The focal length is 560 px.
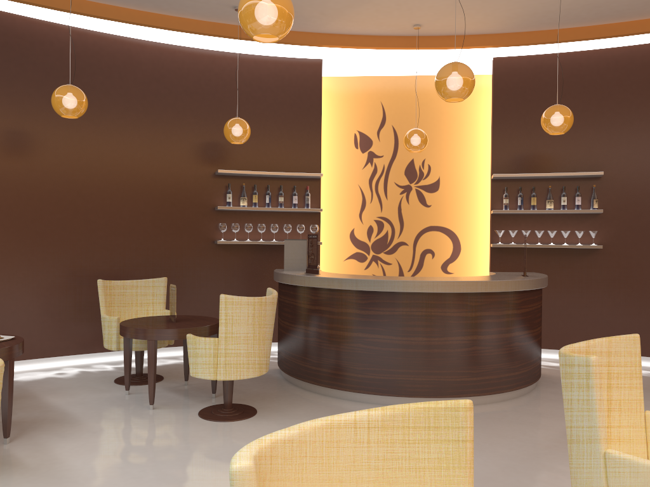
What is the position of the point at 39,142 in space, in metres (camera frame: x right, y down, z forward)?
(-3.11, -1.10, 6.13)

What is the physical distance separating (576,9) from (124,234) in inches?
224

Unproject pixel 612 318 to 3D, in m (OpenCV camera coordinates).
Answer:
(3.46, 0.91, 6.79)

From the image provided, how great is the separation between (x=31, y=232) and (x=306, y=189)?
3.20 meters

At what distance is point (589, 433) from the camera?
6.93 feet

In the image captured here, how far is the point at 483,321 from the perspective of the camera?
4.91 meters

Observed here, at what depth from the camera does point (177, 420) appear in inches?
175

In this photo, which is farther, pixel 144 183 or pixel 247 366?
pixel 144 183

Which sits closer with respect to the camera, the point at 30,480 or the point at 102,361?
the point at 30,480

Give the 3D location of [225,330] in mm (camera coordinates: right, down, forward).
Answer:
(-752, 656, 4260)

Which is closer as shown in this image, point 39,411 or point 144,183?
point 39,411

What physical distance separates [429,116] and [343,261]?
94.9 inches

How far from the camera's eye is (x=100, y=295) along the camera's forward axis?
18.3ft

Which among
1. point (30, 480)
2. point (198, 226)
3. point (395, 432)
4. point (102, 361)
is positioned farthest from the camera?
point (198, 226)

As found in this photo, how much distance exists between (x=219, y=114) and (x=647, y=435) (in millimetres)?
5885

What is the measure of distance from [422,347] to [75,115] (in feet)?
12.0

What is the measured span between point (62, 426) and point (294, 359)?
210cm

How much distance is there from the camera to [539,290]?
5.50 meters

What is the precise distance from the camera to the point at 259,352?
4.43m

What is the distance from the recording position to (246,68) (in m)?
7.18

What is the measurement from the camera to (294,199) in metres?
7.16

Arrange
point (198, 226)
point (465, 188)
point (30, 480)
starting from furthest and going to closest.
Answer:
1. point (465, 188)
2. point (198, 226)
3. point (30, 480)

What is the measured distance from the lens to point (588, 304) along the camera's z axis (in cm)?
689
